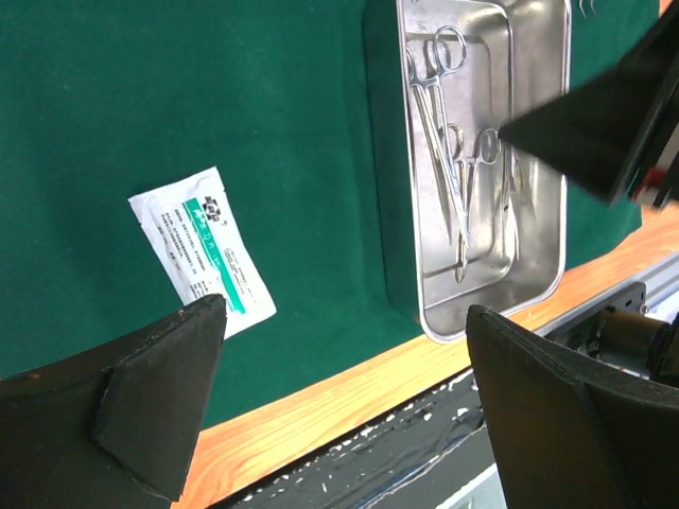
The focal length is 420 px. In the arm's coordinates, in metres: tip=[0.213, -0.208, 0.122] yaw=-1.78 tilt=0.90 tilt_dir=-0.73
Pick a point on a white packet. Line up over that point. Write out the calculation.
White packet: at (185, 216)
Spot straight below the gripper: (245, 267)
Gap right in the picture: about -0.033 m
Gap up in the picture: about 0.030 m
Picture right, in the arm's axes = (cos(yaw), sin(yaw)) = (cos(-1.78), sin(-1.78)) = (-0.208, -0.978)
Picture up, in the arm's axes = (-sin(yaw), cos(yaw)) = (0.978, -0.208)
Move = gap right * picture right + gap up * picture up = -0.033 * (-0.208, -0.978) + 0.030 * (0.978, -0.208) = (0.036, 0.026) m
Goal = tip + move = (0.213, -0.208) + (0.036, 0.026) = (0.249, -0.182) m
Length of the move = sqrt(0.036^2 + 0.026^2) = 0.044 m
Lined up to begin with (within 0.02 m)? 0.044 >= 0.02, so no
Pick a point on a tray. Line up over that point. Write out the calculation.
Tray: at (515, 69)
Spot straight below the gripper: (245, 267)
Gap right in the picture: about 0.222 m
Gap up in the picture: about 0.150 m
Picture right, in the arm's axes = (cos(yaw), sin(yaw)) = (cos(-1.78), sin(-1.78)) = (-0.208, -0.978)
Picture up, in the arm's axes = (-sin(yaw), cos(yaw)) = (0.978, -0.208)
Move = gap right * picture right + gap up * picture up = 0.222 * (-0.208, -0.978) + 0.150 * (0.978, -0.208) = (0.101, -0.248) m
Goal = tip + move = (0.213, -0.208) + (0.101, -0.248) = (0.314, -0.456) m
Length of the move = sqrt(0.101^2 + (-0.248)^2) = 0.268 m
Lined up to begin with (within 0.02 m)? 0.268 >= 0.02, so no
